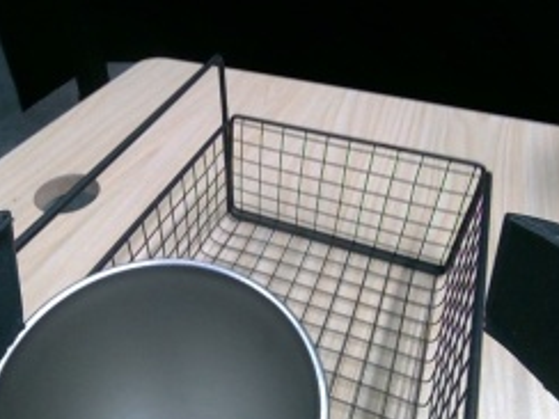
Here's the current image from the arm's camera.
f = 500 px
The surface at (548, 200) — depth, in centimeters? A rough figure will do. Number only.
38

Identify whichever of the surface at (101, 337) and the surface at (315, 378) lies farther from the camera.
surface at (101, 337)

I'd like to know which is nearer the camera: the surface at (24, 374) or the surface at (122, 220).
surface at (24, 374)

